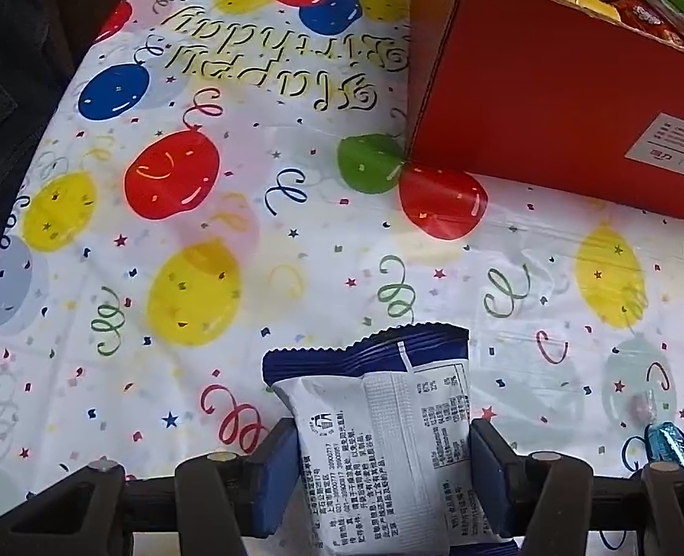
Find the depth of the spot at pixel (109, 477).
3.5 inches.
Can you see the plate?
No.
How far is the spot at pixel (378, 497) away from the spot at pixel (635, 436)?
5.4 inches.
Check whether the camera can see a red cardboard box.
Yes.
